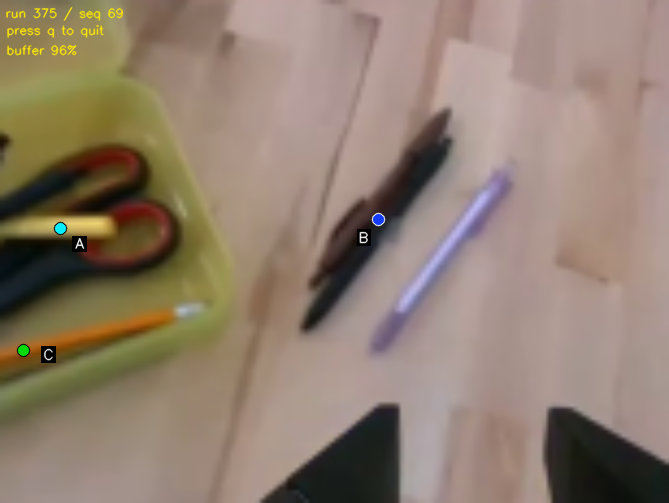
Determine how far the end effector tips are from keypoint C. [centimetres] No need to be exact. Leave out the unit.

25

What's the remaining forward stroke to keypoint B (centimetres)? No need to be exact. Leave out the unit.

24

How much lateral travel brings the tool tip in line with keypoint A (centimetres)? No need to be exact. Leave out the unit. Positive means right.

-18

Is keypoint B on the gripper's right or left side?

left

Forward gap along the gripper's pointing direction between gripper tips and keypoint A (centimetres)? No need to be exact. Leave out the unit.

18

